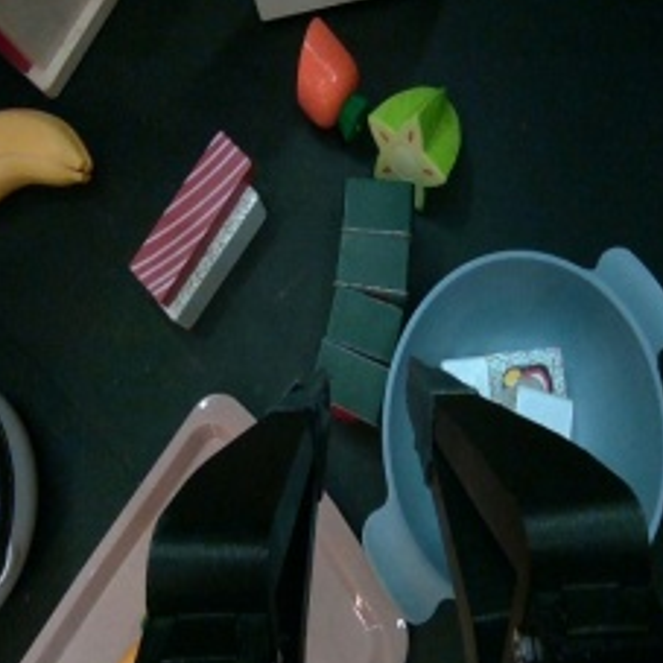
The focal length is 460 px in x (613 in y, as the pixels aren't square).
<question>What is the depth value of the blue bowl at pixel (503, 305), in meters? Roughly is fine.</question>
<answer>0.22 m</answer>
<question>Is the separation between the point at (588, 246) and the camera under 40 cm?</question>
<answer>Yep</answer>
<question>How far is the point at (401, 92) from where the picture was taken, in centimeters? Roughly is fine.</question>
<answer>26 cm</answer>
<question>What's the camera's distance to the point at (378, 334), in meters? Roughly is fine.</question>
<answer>0.22 m</answer>
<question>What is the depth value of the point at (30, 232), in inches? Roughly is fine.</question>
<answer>11 in</answer>
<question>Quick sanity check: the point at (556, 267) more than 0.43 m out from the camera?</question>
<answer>Nope</answer>
